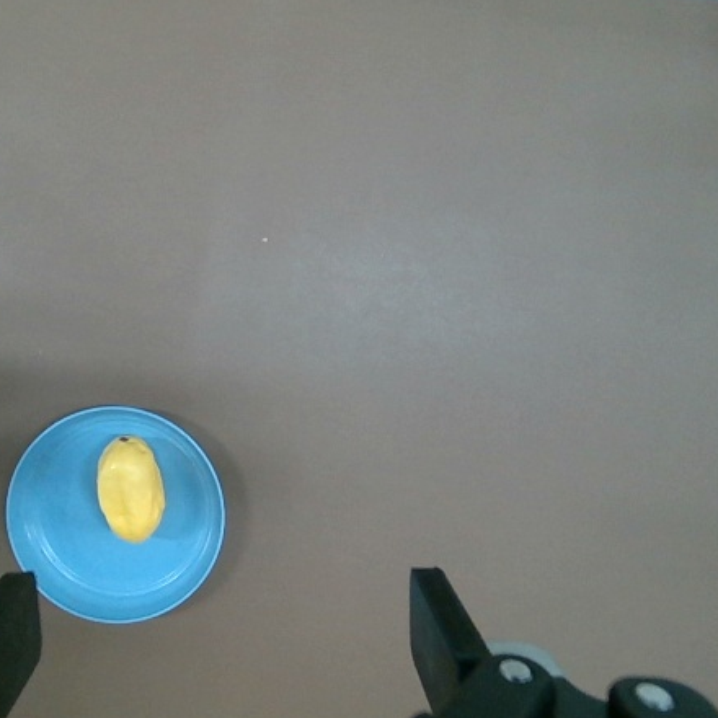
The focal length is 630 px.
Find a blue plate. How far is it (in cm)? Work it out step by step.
Location: (108, 578)
Edges: (7, 514), (224, 514)
Apparent size = 224 − 7 = 217 px
Actual size ≈ 19.6 cm
Distance = focal length × actual size ÷ apparent size = 630 × 19.6 ÷ 217 = 56.9 cm
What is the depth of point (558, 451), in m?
0.577
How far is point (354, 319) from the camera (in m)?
0.576
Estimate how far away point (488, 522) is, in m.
0.580
